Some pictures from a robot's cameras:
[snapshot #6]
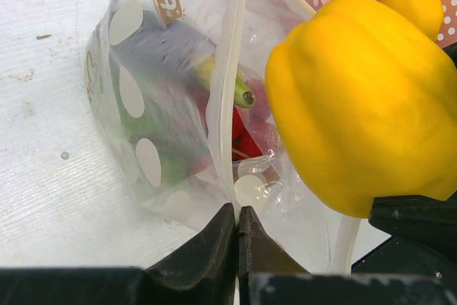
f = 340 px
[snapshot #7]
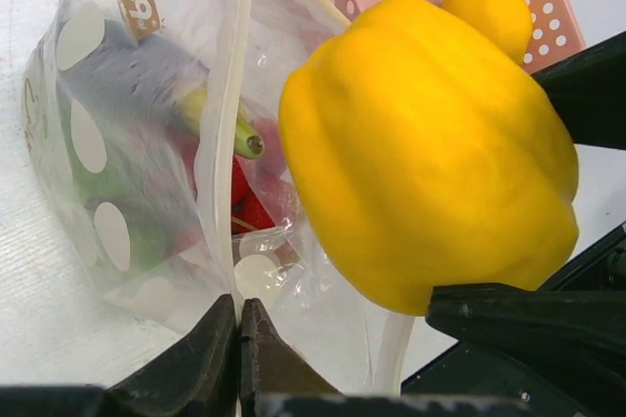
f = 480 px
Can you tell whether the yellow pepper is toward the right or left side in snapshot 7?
right
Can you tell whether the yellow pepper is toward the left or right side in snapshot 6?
right
